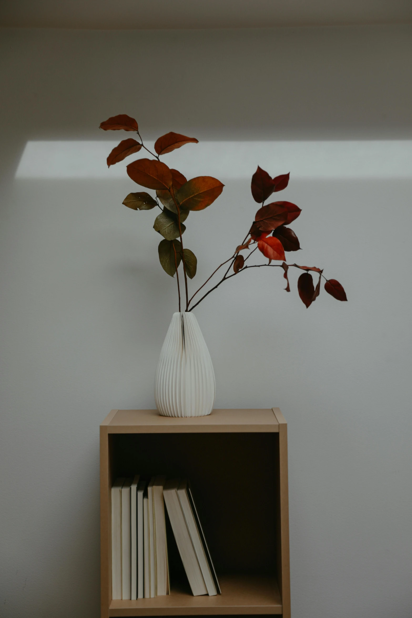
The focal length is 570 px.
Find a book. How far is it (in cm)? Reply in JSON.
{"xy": [134, 538], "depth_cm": 94.6}
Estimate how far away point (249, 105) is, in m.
1.187
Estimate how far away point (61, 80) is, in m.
1.192
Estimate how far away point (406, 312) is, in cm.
115.9
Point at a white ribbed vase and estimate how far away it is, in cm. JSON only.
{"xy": [184, 371], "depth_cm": 97.4}
